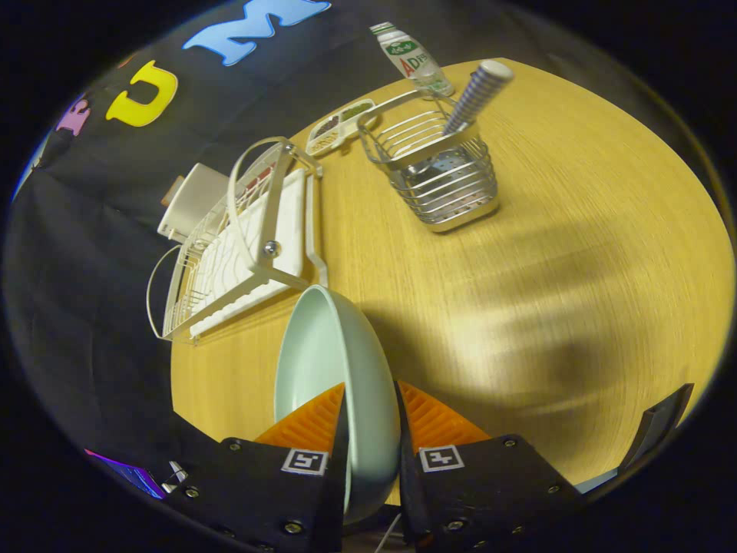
Tell me if the white box at (192, 201) is nearer to the camera than 0.2 metres.
[1] No
[2] Yes
[1] No
Tell me if the wooden table at (565, 254) is nearer to the camera than 0.22 metres.
[1] No
[2] Yes
[2] Yes
Tell me if the spot at (354, 322) is nearer to the camera than 0.3 metres.
[1] Yes
[2] No
[1] Yes
